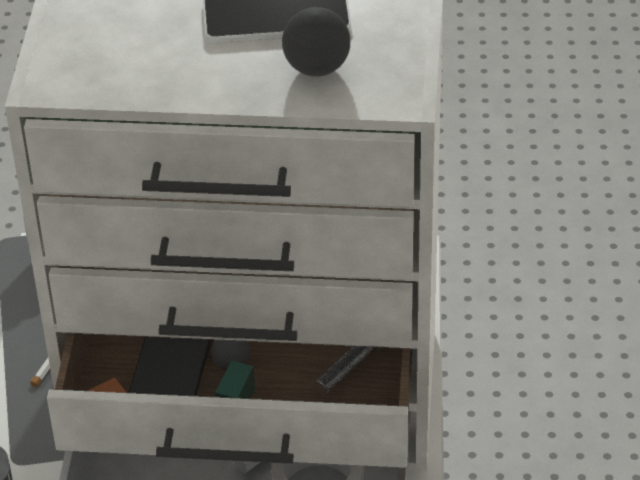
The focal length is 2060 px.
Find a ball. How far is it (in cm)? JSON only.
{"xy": [230, 352], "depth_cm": 225.1}
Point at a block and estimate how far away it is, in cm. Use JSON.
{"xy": [237, 382], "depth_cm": 221.7}
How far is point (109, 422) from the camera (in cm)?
216.7
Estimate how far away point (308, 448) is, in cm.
217.1
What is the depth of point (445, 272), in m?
3.607
